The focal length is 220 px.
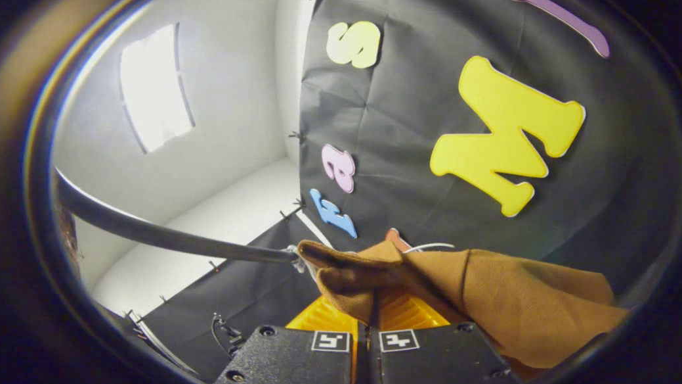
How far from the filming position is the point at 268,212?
6.687 feet

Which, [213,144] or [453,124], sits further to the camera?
[213,144]

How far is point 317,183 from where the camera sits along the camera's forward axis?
41.91 inches

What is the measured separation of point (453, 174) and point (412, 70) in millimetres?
324

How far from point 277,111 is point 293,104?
43.9cm

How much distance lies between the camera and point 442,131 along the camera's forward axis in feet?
1.443

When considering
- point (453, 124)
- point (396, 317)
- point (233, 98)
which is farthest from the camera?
point (233, 98)

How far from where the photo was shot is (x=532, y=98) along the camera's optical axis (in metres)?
0.227

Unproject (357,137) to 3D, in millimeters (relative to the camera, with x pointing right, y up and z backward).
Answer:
(55, 215, -711)

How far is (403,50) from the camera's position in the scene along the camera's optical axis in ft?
1.375

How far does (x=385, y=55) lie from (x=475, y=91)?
0.972 feet

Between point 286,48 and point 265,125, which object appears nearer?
point 286,48

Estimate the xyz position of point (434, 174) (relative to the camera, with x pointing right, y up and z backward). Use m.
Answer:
(0.242, 0.051, -0.509)

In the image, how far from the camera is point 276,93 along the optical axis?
1864 mm

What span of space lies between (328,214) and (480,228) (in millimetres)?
774

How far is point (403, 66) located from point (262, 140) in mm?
2025

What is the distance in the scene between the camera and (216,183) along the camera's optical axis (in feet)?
6.837

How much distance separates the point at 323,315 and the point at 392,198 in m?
0.606

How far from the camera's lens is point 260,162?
7.635 ft

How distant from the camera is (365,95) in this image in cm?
60.4

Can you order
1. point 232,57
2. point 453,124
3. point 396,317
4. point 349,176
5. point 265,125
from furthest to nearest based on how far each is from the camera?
point 265,125 > point 232,57 > point 349,176 > point 453,124 > point 396,317

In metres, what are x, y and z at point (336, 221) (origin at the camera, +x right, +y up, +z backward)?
(-0.025, -0.168, -1.054)

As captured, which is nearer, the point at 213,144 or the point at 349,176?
the point at 349,176
